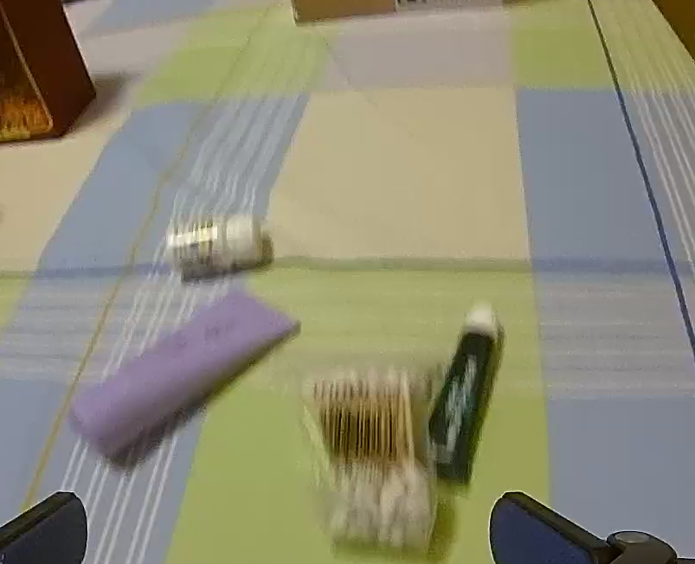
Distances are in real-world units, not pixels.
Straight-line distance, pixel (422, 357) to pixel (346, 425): six centimetres.
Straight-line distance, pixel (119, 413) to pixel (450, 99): thirty centimetres.
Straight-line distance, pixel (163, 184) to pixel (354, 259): fifteen centimetres.
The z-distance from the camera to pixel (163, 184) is forty centimetres.
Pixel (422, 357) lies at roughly twenty-nine centimetres from the camera.
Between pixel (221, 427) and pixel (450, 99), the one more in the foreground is pixel (221, 427).
